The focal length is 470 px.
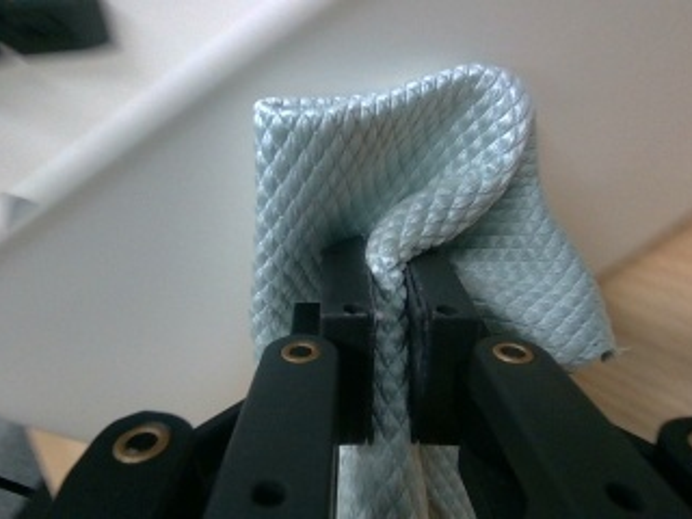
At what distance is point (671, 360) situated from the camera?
155 millimetres

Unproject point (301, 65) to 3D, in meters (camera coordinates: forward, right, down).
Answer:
(0.083, -0.008, -0.034)

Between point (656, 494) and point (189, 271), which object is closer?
point (656, 494)

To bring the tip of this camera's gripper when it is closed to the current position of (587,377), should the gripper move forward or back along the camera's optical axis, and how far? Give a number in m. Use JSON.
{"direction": "forward", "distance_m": 0.051}

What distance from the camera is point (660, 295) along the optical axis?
168 millimetres

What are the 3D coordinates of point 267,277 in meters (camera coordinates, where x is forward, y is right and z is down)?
(0.094, -0.016, 0.004)

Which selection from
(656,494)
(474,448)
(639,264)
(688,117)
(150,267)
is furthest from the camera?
(639,264)

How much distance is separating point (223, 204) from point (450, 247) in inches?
1.99

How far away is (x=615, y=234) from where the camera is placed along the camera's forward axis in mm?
167

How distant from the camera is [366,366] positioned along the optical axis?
7.8 cm

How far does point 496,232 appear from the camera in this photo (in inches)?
4.13

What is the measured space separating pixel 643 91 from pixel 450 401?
0.369 ft

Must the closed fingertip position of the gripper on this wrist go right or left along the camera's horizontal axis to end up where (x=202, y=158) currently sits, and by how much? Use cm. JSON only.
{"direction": "left", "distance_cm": 3.2}

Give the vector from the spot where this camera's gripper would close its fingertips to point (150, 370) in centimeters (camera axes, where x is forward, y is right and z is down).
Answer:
(0.6, -5.6, 2.2)

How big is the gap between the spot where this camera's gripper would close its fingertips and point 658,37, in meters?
0.102

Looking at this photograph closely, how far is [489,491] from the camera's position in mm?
69

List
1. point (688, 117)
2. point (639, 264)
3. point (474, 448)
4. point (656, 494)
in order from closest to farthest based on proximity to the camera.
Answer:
point (656, 494), point (474, 448), point (688, 117), point (639, 264)

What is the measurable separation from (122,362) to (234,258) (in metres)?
0.041

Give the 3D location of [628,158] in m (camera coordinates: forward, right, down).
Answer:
(0.148, 0.088, -0.031)

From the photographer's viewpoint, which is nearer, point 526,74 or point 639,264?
point 526,74

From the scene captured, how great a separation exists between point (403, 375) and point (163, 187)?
0.186 ft

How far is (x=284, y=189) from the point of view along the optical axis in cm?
8.7

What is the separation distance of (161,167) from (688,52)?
143 millimetres

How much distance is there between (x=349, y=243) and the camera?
99 millimetres

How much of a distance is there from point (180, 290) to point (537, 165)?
0.271 feet

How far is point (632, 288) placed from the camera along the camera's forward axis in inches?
6.81

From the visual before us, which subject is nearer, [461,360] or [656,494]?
[656,494]
